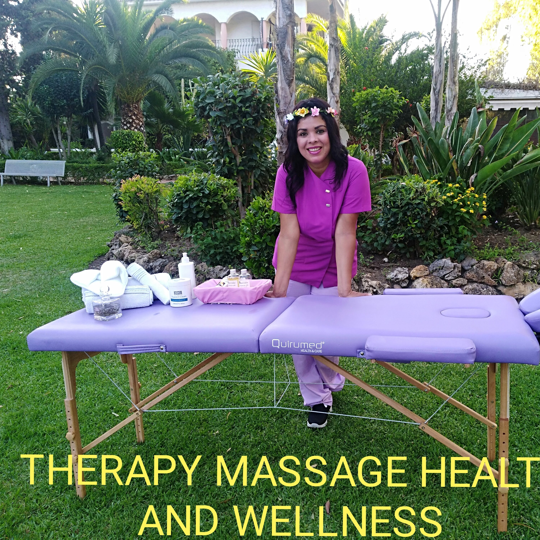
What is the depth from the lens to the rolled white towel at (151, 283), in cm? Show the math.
Edge pixels: (129, 264), (170, 299)
True span across the view ~ 23.4 cm
Span in pixels = sqrt((170 - 129)**2 + (299 - 264)**2) = 54 px
Focal length ~ 540 px
Depth = focal length * true span / span in pixels = 540 * 23.4 / 54 = 234.0 cm
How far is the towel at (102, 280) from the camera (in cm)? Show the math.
Edge pixels: (70, 276), (126, 284)
True span across the view ~ 24.8 cm
Span in pixels = sqrt((126 - 70)**2 + (284 - 276)**2) = 57 px
Depth = focal length * true span / span in pixels = 540 * 24.8 / 57 = 234.9 cm
